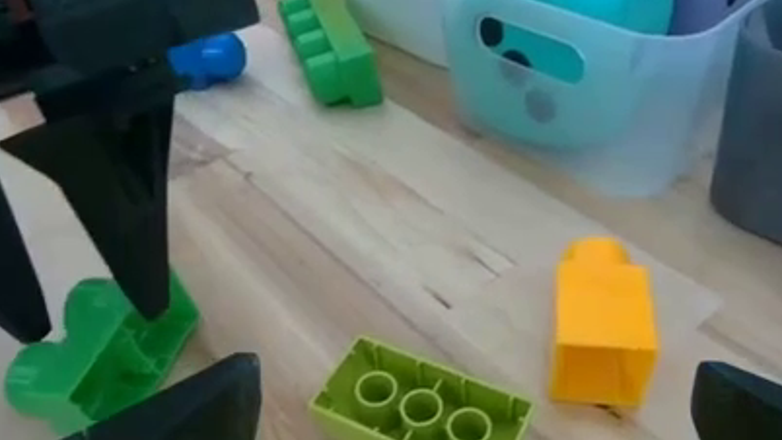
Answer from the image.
If you cropped inward from the right edge of this photo, which would be cut off first, the yellow brick at pixel (602, 326) or the lime flat brick at pixel (423, 417)? Answer in JSON.

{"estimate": "the yellow brick"}

Suppose a coordinate system puts the yellow brick at pixel (602, 326) at a higher x than the lime flat brick at pixel (423, 417). Toward which image side, left or right, does x increase? Answer in JSON.

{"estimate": "right"}

